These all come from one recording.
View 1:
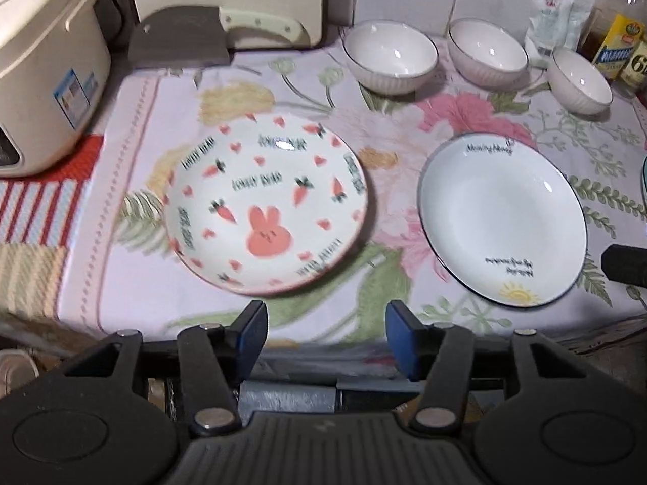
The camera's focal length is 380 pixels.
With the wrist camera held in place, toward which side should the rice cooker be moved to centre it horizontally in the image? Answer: right
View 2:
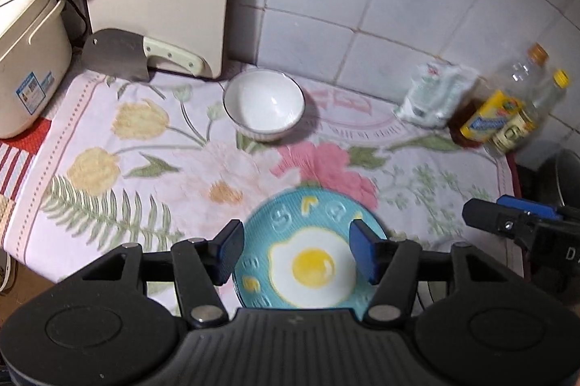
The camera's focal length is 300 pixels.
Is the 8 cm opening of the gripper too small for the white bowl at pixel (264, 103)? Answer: yes
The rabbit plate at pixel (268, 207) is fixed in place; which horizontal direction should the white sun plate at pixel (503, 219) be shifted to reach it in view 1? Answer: left
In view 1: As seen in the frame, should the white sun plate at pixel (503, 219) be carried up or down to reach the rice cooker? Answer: up
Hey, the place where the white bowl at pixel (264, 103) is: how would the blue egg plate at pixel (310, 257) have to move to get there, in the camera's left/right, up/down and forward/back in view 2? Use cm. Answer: left by 6.8; up by 21.2; forward by 10.9
